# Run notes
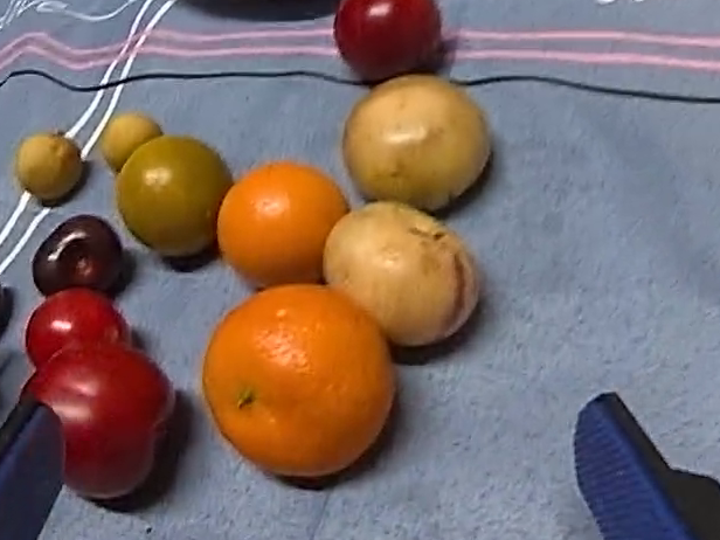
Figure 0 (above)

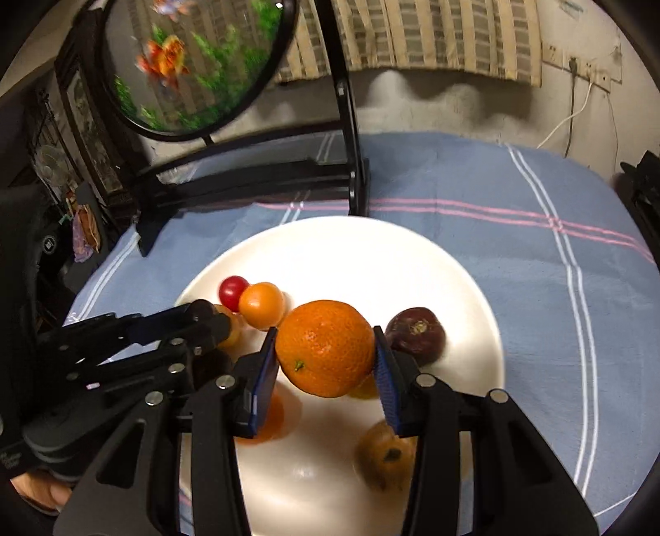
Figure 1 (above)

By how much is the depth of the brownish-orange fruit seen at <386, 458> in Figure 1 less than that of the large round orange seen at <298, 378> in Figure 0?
0.050 meters
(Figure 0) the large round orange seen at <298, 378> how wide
roughly 0.044 meters
